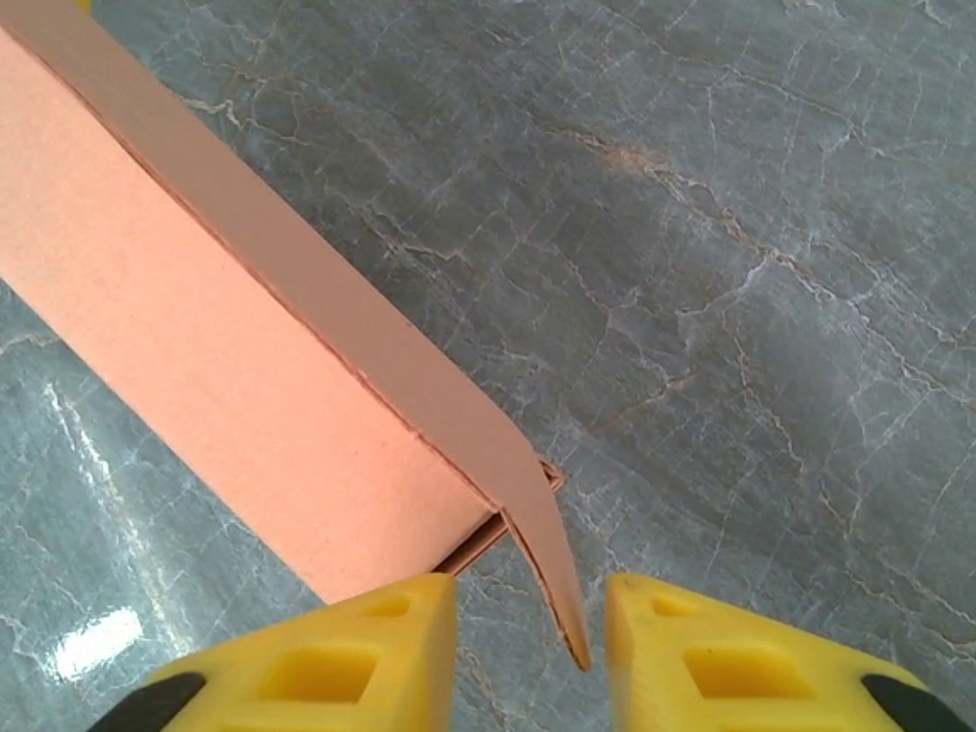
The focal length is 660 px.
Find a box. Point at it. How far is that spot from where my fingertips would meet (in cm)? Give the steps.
Where the fingertips would meet: at (533, 604), depth ≈ 9.3 cm
Box: at (281, 377), depth ≈ 10.0 cm
Ahead = object depth - fingertip depth = 10.0 - 9.3 = 0.7 cm
Right of the fingertips ≈ -3.8 cm
Down from the fingertips ≈ -3.2 cm
Distance = √(ahead² + right² + down²) = √(0.7² + (-3.8)² + (-3.2)²) = 5.0 cm
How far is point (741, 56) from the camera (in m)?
0.256
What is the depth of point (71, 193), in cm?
10.1
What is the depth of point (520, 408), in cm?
22.1
